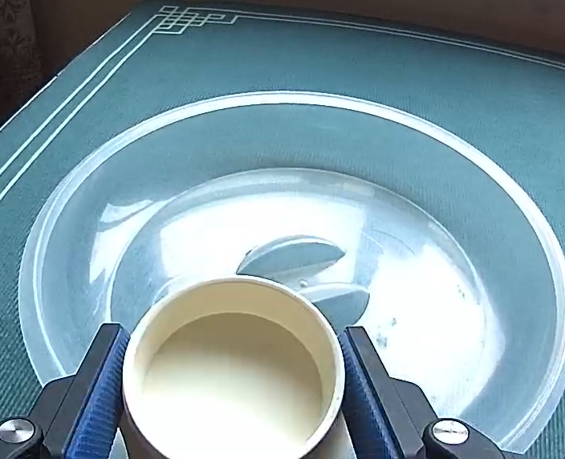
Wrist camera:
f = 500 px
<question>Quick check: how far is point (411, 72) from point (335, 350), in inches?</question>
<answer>12.6in</answer>
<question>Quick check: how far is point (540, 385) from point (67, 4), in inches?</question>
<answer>25.7in</answer>
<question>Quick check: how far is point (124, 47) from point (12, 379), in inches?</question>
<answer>12.2in</answer>
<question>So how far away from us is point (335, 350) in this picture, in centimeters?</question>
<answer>10.9cm</answer>
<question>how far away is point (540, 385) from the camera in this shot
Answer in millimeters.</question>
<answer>145mm</answer>
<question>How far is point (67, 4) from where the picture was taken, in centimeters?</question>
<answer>55.5cm</answer>
